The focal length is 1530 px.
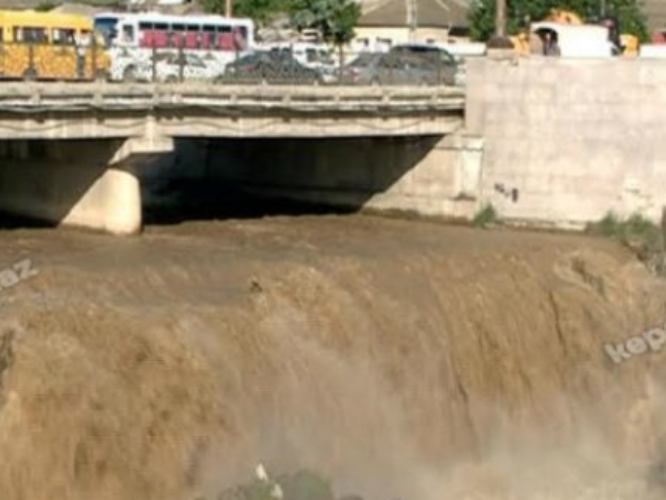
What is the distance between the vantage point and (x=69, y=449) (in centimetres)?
2045

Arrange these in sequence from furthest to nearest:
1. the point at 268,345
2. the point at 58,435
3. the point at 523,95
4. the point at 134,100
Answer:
the point at 523,95 → the point at 134,100 → the point at 268,345 → the point at 58,435

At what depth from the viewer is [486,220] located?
36115mm

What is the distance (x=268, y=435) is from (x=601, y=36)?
926 inches

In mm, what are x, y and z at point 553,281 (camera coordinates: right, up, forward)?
(4369, -618, 30324)

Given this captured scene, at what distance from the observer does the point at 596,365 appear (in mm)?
29406

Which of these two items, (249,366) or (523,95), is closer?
(249,366)

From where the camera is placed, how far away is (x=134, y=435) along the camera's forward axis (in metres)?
21.2

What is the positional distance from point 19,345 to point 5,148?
12814 millimetres

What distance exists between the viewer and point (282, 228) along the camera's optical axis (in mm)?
33592

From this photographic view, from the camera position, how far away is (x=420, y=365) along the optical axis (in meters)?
26.4

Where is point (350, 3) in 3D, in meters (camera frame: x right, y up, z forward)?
(0.85, 11.69, 72.72)

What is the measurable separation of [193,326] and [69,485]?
3.80m

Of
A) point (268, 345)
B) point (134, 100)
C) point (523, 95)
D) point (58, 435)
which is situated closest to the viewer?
point (58, 435)

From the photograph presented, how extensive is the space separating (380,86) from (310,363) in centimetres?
1188

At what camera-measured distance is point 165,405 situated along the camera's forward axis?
21.8 metres

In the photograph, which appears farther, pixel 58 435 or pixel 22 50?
pixel 22 50

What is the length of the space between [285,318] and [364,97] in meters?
10.2

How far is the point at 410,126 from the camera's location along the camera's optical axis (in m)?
35.9

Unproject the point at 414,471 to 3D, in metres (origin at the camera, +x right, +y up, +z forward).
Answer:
(1.34, -3.64, 25.08)

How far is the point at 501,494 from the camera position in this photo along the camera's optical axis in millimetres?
25749

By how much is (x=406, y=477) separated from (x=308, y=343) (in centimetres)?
270

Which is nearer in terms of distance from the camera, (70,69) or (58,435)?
(58,435)
